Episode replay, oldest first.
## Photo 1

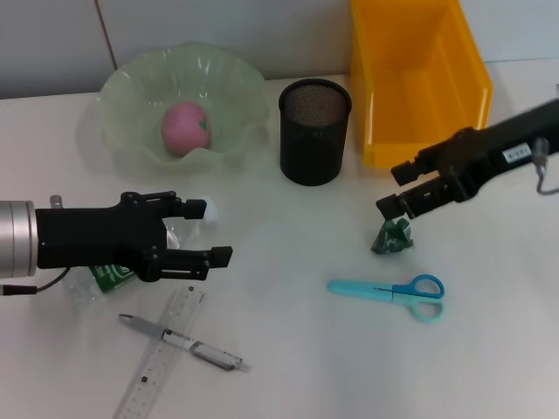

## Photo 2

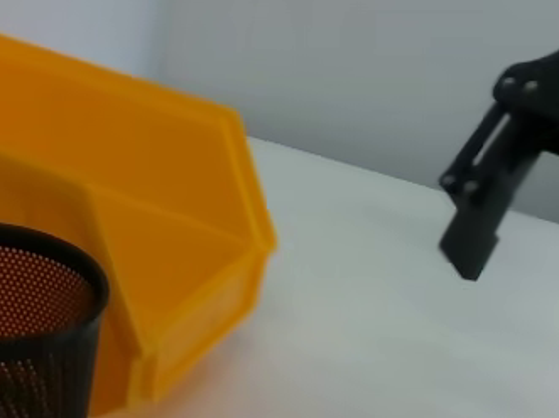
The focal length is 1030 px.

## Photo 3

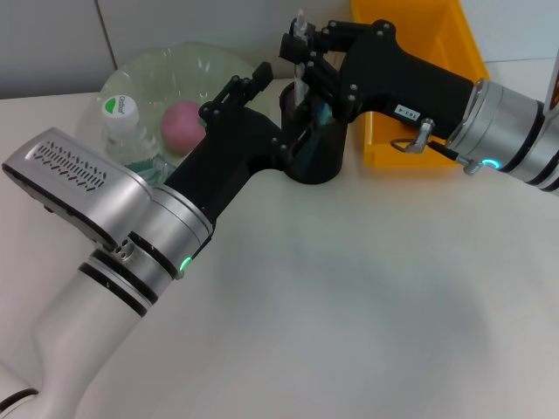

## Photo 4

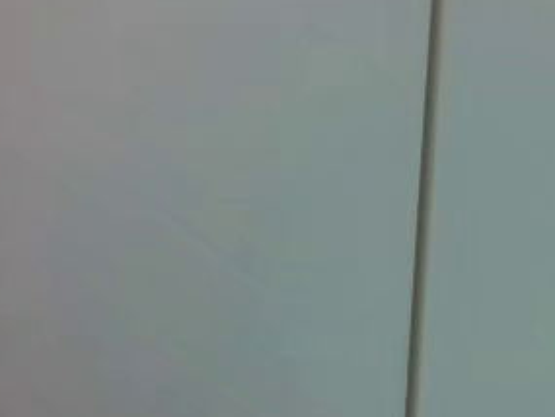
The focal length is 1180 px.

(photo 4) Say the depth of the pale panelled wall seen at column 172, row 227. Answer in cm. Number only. 44.1
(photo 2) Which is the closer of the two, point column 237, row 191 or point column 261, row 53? point column 237, row 191
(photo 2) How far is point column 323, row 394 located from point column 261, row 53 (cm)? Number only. 42.9
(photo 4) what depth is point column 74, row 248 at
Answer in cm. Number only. 41.9
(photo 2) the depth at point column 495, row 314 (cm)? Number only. 62.7
